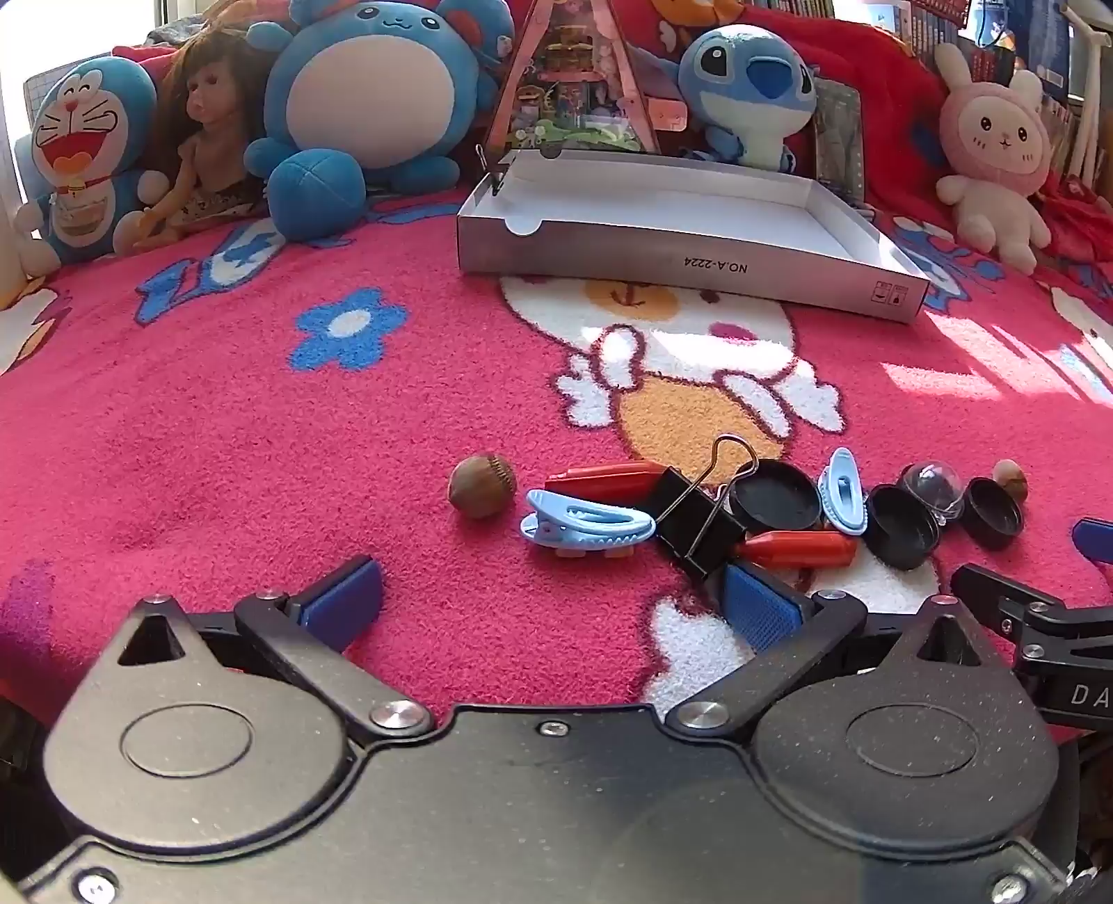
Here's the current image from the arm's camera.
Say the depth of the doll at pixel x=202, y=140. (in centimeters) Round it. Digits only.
37
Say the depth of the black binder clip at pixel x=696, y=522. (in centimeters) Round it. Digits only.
15
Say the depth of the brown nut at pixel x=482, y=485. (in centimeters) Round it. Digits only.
16
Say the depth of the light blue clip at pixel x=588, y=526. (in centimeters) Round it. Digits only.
15
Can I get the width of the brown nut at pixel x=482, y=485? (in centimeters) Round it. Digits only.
2
